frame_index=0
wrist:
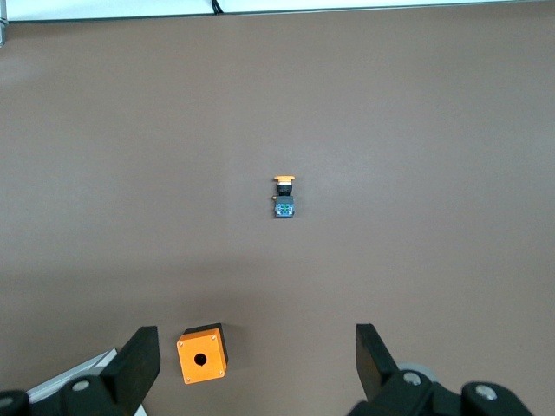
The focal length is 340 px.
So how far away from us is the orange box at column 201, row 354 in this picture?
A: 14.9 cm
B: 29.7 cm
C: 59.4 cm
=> C: 59.4 cm
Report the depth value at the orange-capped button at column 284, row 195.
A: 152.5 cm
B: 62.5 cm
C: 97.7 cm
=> B: 62.5 cm
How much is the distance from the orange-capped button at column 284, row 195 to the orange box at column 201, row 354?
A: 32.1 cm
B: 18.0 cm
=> A: 32.1 cm
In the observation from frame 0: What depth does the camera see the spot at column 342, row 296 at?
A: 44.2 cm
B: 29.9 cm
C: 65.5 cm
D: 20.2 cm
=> C: 65.5 cm
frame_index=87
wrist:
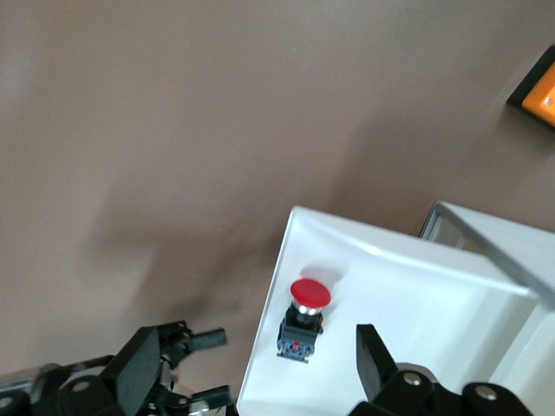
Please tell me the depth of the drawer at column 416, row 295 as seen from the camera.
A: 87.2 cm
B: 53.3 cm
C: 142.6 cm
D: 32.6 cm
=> D: 32.6 cm
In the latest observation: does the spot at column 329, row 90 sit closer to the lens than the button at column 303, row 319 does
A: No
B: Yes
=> A: No
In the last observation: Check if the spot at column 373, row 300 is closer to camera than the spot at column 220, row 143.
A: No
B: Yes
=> B: Yes
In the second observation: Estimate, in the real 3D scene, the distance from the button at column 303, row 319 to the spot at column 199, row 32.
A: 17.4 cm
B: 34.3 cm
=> B: 34.3 cm
